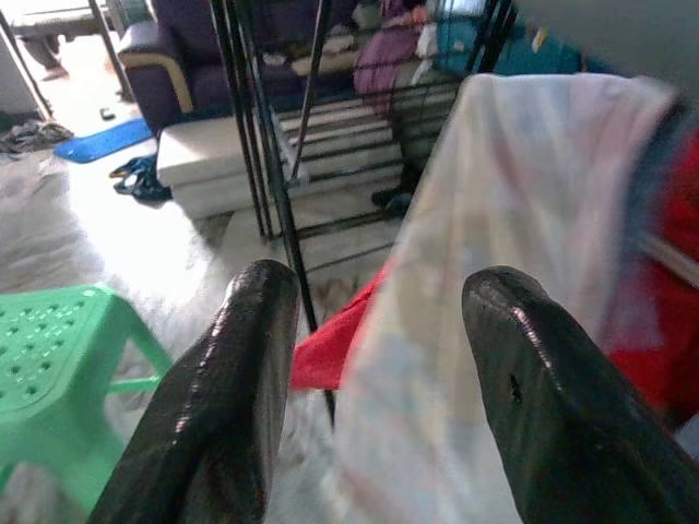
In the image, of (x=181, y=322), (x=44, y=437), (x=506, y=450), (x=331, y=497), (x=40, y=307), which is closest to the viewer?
(x=506, y=450)

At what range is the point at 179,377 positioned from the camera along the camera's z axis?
63 millimetres

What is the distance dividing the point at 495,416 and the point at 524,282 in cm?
2.7

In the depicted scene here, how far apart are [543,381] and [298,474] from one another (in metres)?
0.82

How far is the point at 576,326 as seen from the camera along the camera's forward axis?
71 mm

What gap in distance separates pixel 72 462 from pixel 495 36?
984 mm

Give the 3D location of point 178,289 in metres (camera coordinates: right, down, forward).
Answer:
(-0.469, 0.079, 1.177)

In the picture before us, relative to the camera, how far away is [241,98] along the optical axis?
0.84 metres

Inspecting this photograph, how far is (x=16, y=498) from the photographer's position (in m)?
0.79

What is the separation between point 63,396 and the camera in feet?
1.57

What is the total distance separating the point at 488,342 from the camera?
89 mm

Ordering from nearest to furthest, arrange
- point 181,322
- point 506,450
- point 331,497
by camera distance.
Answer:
point 506,450
point 331,497
point 181,322

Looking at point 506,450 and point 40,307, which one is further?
point 40,307

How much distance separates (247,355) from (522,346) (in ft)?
0.14

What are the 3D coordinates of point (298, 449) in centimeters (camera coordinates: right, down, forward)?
(-10.3, 35.3, 82.1)

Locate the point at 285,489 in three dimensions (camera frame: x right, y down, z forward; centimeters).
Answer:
(-12.0, 40.2, 76.8)

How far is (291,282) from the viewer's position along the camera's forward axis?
9.6cm

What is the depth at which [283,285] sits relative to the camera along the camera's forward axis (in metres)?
0.09

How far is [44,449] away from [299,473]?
1.412ft

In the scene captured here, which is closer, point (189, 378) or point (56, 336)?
point (189, 378)

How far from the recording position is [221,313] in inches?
2.99

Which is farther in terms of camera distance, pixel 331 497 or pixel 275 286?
pixel 331 497

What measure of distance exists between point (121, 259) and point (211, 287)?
1.088 feet
